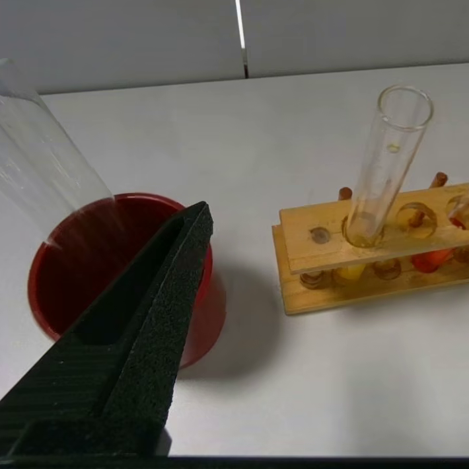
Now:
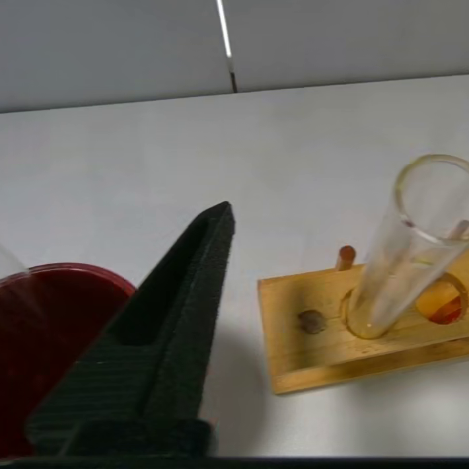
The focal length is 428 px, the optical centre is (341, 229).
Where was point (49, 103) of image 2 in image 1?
[90, 85]
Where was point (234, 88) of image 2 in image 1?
[246, 75]
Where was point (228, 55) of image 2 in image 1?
[243, 47]
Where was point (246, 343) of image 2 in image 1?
[262, 276]
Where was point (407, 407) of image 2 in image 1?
[393, 325]
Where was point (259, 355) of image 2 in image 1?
[273, 284]
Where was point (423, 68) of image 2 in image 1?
[407, 58]
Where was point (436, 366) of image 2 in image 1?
[417, 295]
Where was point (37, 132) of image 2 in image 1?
[81, 110]
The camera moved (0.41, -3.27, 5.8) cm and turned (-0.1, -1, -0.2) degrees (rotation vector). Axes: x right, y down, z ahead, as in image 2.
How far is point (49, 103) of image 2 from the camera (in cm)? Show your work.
Match in image 1: (90, 85)
Lens distortion: small
Corrected for the turn = (90, 85) rotated by (0.1, 1, 0.2) degrees = (100, 85)
Shift in x = 100 - 49 = 51 px
Pixels from centre = 100 - 341 = -241 px
Depth = (focal length * move right - pixels from centre * move ahead) / shift = (428 * 0.41 - (-241) * 5.8) / 51 = (175.48 - (-1397.8)) / 51 = 1573.28 / 51 = 30.8 cm
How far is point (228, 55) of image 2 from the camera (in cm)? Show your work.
Match in image 1: (243, 47)
Lens distortion: small
Corrected for the turn = (243, 47) rotated by (0.1, 1, 0.2) degrees = (251, 46)
Shift in x = 251 - 228 = 23 px
Pixels from centre = 251 - 341 = -90 px
Depth = (focal length * move right - pixels from centre * move ahead) / shift = (428 * 0.41 - (-90) * 5.8) / 23 = (175.48 - (-522)) / 23 = 697.48 / 23 = 30.3 cm
